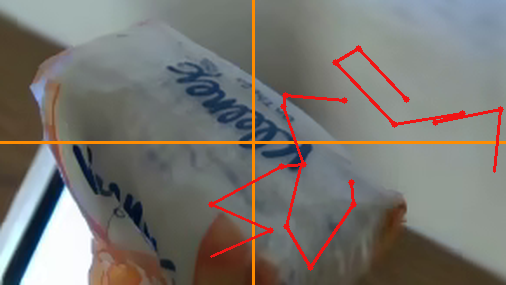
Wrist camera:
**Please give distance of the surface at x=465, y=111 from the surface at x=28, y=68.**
Approx. 21.4 cm

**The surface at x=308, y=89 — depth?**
Approx. 26.2 cm

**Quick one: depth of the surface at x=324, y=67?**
Approx. 24.8 cm

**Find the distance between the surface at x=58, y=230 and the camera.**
Approx. 18.7 cm

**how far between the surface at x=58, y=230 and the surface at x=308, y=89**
Approx. 12.9 cm

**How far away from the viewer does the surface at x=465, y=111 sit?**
Approx. 24.8 cm

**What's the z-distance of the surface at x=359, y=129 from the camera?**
Approx. 27.7 cm

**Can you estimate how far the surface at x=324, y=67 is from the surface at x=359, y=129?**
Approx. 4.4 cm

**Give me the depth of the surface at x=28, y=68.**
Approx. 28.9 cm

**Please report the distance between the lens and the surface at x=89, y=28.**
Approx. 26.8 cm

